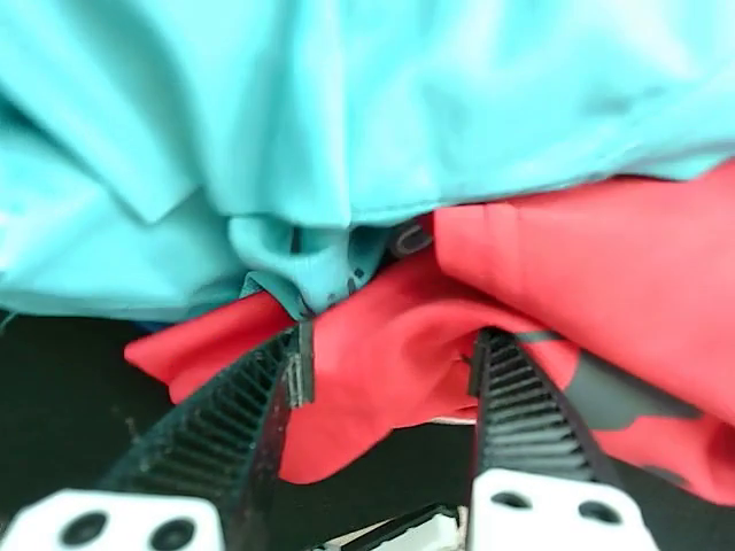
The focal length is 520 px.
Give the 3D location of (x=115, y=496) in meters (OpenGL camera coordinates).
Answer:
(-0.034, -0.032, -0.074)

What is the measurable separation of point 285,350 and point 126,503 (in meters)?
0.05

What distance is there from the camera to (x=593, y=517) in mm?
76

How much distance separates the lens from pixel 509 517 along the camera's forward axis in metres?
0.07

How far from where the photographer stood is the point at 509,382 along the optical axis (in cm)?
10.5

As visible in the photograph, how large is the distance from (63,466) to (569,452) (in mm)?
242

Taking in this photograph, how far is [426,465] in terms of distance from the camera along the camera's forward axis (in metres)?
0.25

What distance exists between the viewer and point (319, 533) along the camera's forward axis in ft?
0.86

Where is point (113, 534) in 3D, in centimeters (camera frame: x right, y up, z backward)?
(-3.2, -3.5, -6.9)

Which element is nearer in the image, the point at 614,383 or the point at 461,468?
the point at 614,383

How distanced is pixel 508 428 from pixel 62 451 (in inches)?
9.02

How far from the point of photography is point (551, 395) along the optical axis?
100 millimetres

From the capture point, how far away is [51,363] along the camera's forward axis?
0.751 feet

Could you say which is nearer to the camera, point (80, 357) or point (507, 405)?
point (507, 405)

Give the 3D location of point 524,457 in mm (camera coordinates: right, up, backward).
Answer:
(28, -32, -87)

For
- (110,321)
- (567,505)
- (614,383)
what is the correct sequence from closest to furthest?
1. (567,505)
2. (614,383)
3. (110,321)

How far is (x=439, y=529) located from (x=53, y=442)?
18.9 centimetres

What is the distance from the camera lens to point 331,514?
0.848ft

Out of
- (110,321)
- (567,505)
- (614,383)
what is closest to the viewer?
(567,505)

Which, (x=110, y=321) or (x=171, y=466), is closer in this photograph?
(x=171, y=466)

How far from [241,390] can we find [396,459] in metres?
0.17

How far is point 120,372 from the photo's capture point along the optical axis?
23.2 cm
